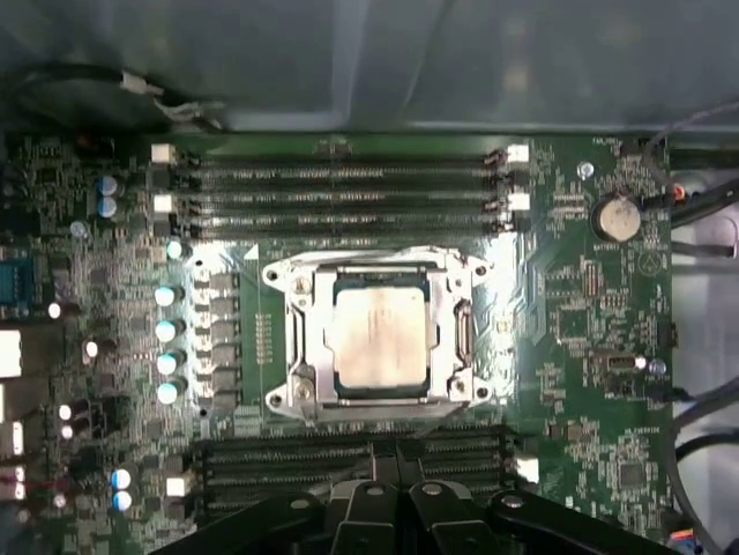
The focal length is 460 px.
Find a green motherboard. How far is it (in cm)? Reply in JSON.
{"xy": [142, 243], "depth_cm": 19.7}
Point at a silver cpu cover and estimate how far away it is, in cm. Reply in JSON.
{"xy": [378, 320], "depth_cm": 19.9}
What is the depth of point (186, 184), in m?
0.189
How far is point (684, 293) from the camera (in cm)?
23.5
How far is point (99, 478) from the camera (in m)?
0.197
